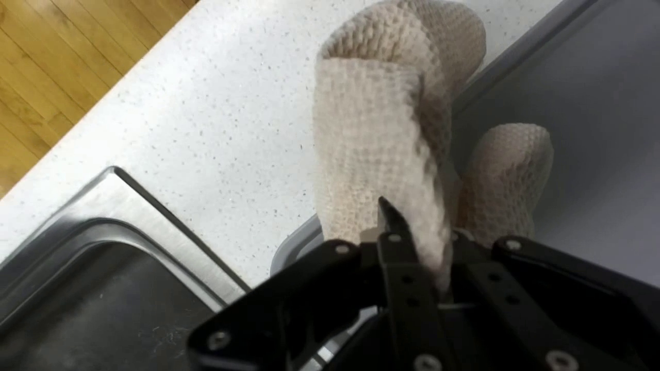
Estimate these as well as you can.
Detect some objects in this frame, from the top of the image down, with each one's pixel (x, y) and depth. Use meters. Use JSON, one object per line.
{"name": "gray plastic tray", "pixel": [588, 72], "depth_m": 0.299}
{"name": "stainless steel sink", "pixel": [113, 280], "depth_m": 0.505}

